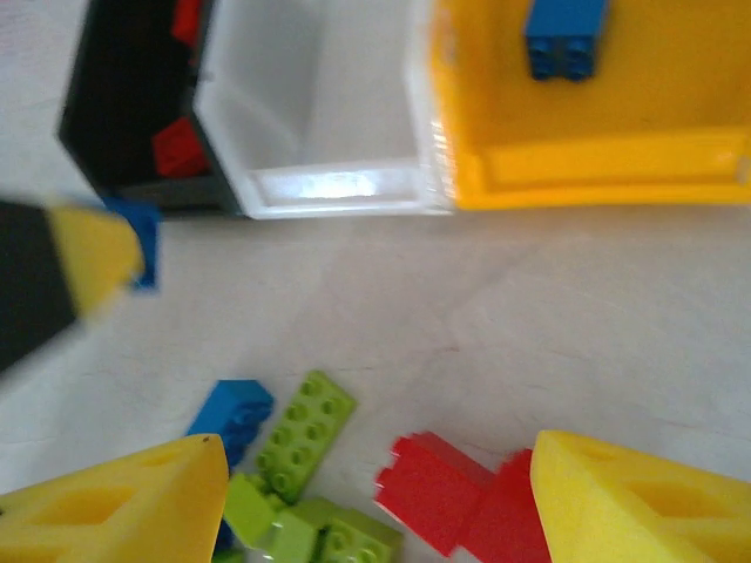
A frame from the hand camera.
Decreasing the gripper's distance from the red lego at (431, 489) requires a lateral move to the right.
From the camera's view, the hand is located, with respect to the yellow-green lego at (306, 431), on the right.
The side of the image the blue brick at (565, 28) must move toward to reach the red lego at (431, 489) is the left.
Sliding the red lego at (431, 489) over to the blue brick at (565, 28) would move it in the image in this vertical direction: up.
